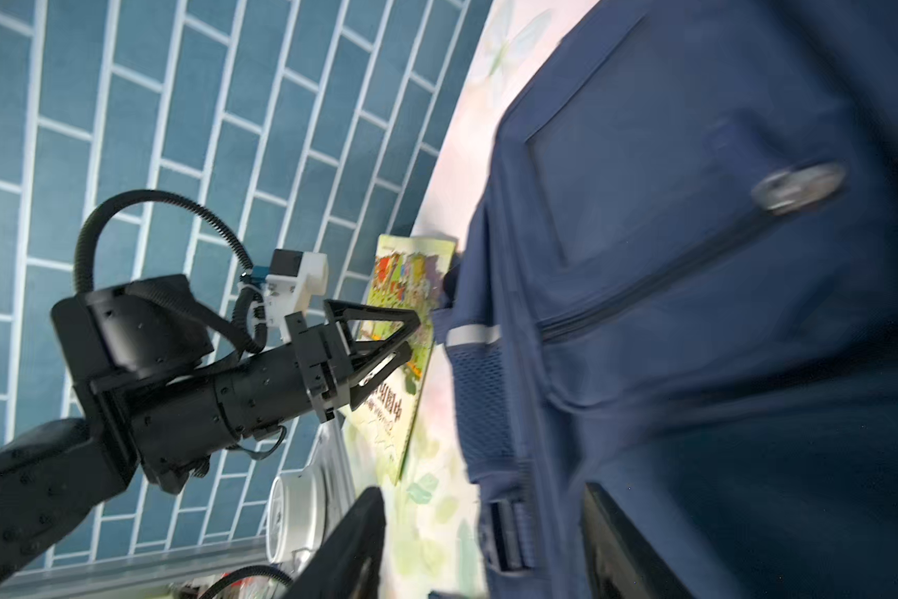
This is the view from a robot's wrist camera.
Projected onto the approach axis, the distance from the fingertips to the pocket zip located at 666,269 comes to 5.5 cm.
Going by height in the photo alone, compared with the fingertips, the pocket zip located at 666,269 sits higher.
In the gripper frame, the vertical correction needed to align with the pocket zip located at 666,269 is 4.0 cm up.
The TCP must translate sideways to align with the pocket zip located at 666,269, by 7.0 cm to the right.
